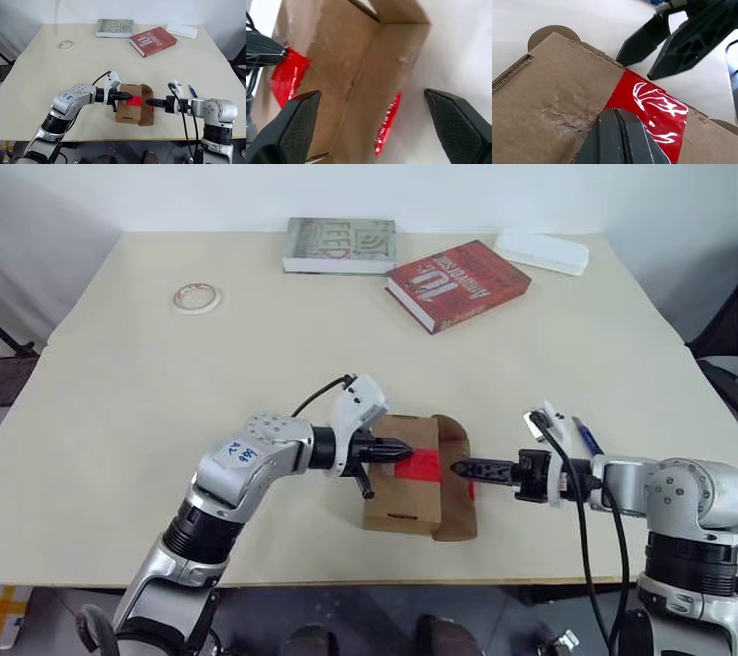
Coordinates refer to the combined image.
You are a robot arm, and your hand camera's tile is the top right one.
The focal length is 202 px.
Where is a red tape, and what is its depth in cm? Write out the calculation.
Position in the image: (655, 111)
Endpoints: (617, 83), (682, 139)
Size in the image = sqrt((682 - 617)**2 + (139 - 83)**2) = 86 px
Physical size ~ 4.9 cm
Distance from the camera = focal length * physical size / size in the image = 202 * 4.9 / 86 = 11.5 cm
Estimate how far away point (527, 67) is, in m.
0.113
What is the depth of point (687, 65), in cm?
14.8
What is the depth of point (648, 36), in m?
0.201
